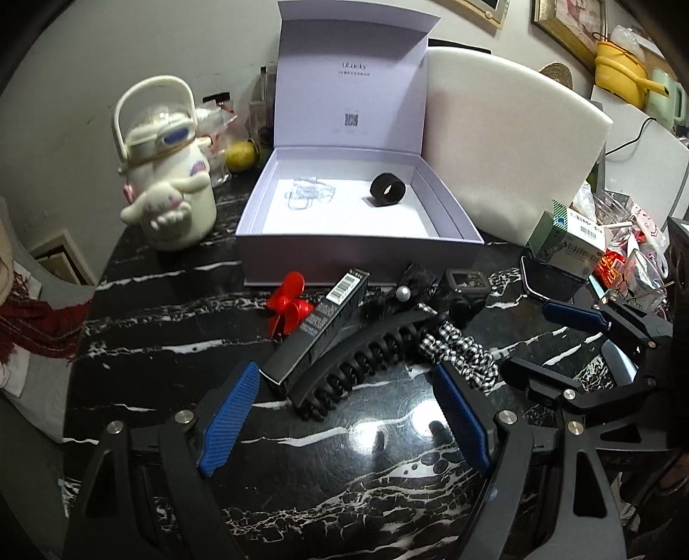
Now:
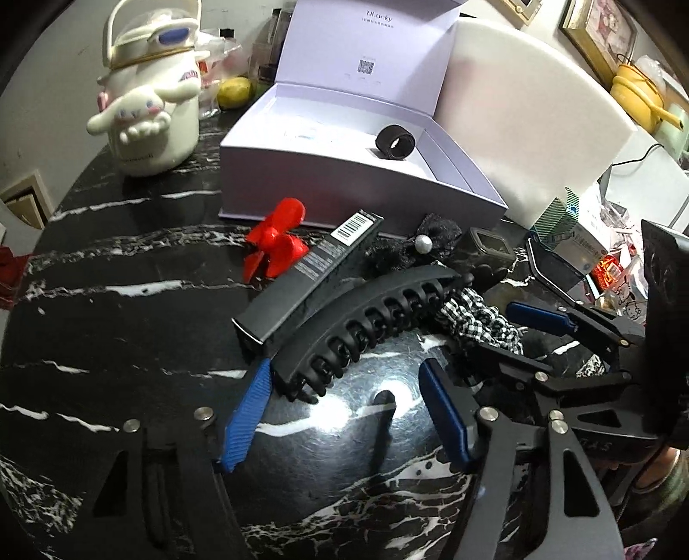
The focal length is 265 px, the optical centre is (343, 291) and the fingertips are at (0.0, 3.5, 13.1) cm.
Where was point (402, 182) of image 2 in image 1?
[383, 243]
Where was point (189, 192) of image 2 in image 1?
[217, 264]
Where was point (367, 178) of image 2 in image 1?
[354, 244]
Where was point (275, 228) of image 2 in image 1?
[285, 296]
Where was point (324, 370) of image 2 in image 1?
[326, 398]
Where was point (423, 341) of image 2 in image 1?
[410, 370]
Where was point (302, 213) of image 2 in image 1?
[303, 284]
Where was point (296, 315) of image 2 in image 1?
[303, 362]
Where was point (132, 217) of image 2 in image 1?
[171, 287]
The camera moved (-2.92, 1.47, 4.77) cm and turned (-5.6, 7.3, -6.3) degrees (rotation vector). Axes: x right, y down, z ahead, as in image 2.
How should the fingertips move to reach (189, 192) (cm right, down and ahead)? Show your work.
Same point in image 1: (217, 264)
Lens distortion: too large to triangulate
Estimated depth ≈ 18.6 cm
Right of the camera ≈ -13.1 cm
Down from the camera ≈ -8.4 cm
Offset = (right, down, depth) - fingertips = (-13.1, -8.4, 18.6) - (0.0, 3.5, 13.1) = (-13.1, -11.9, 5.5) cm
Between the fingers? no
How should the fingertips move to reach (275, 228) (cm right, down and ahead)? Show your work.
Same point in image 1: (285, 296)
Lens distortion: too large to triangulate
Estimated depth ≈ 14.2 cm
Right of the camera ≈ -3.8 cm
Down from the camera ≈ -3.6 cm
Offset = (right, down, depth) - fingertips = (-3.8, -3.6, 14.2) - (0.0, 3.5, 13.1) = (-3.8, -7.1, 1.1) cm
Between the fingers? no
